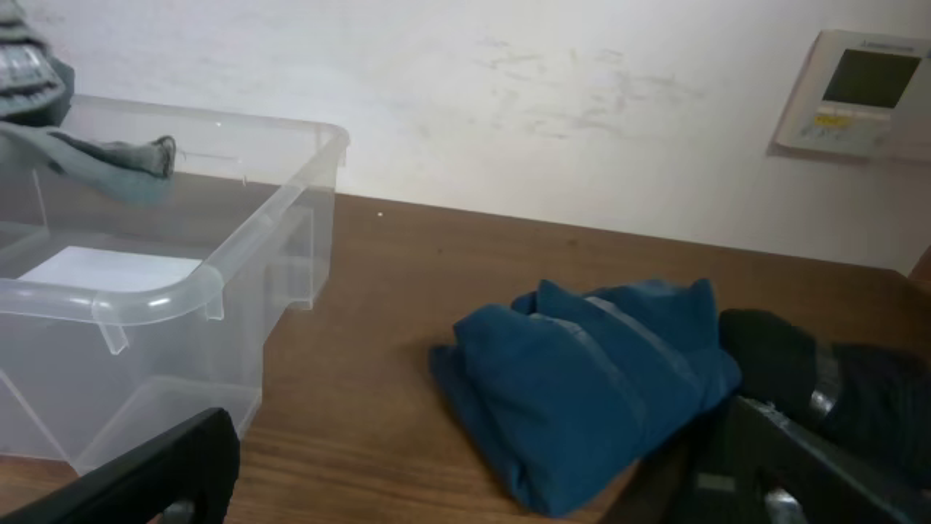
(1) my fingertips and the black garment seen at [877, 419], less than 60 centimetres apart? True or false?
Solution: true
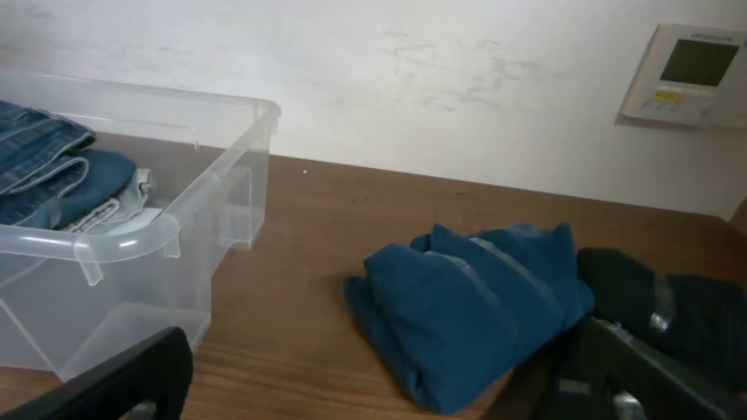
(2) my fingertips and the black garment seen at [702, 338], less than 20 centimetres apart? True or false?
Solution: false
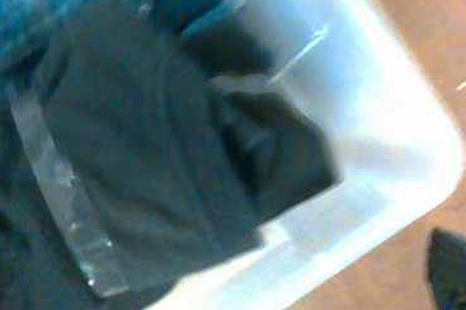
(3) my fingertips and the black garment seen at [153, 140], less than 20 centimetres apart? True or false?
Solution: true
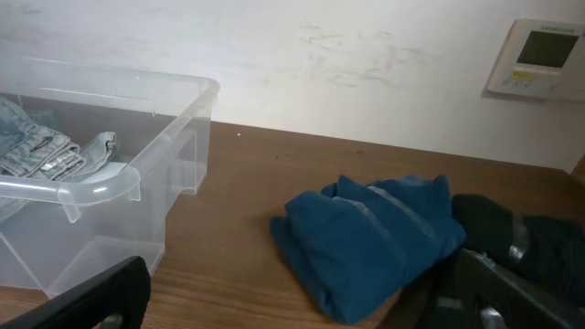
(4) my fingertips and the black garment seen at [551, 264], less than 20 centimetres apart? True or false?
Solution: false
